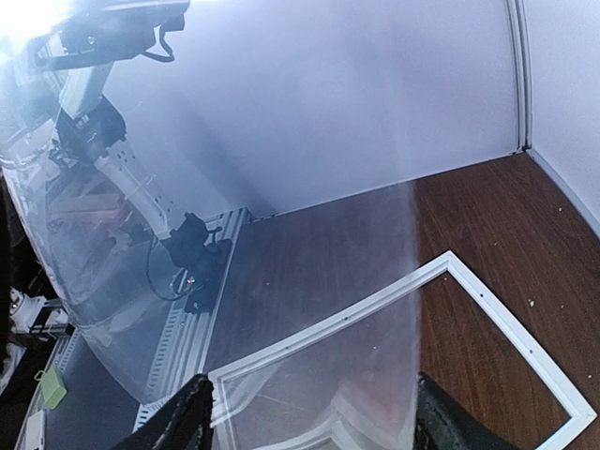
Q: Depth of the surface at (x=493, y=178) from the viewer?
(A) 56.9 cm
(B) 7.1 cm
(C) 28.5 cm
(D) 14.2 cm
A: A
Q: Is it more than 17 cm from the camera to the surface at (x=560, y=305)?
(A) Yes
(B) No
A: A
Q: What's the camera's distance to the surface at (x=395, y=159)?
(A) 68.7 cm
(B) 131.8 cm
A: A
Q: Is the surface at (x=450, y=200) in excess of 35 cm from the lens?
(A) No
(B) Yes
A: B
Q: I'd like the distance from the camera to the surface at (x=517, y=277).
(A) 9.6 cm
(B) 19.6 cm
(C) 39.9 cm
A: C
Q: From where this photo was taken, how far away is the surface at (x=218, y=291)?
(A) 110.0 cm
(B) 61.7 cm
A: B
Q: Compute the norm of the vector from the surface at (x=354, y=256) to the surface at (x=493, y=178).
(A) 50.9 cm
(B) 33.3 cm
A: B
